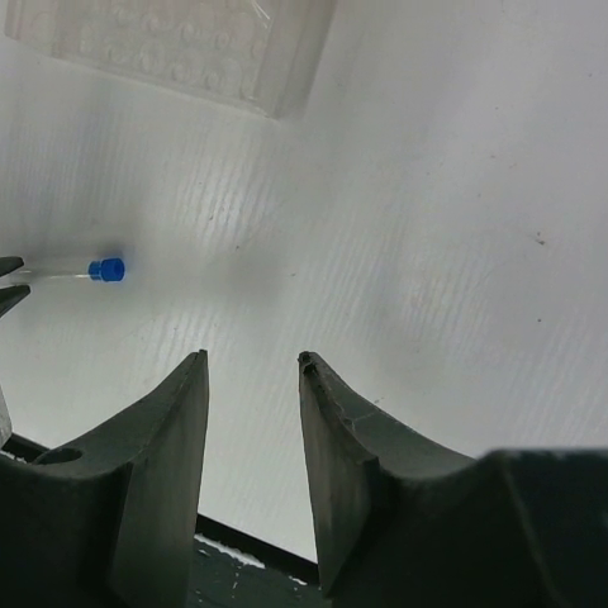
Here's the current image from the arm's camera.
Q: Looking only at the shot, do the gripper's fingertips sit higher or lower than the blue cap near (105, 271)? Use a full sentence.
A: In the shot, the gripper's fingertips appear lower than the blue cap near (105, 271).
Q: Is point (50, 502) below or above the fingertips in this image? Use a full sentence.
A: Point (50, 502) appears below the fingertips in the image.
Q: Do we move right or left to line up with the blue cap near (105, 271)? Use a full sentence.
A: The lateral correction needed for the blue cap near (105, 271) is to the left.
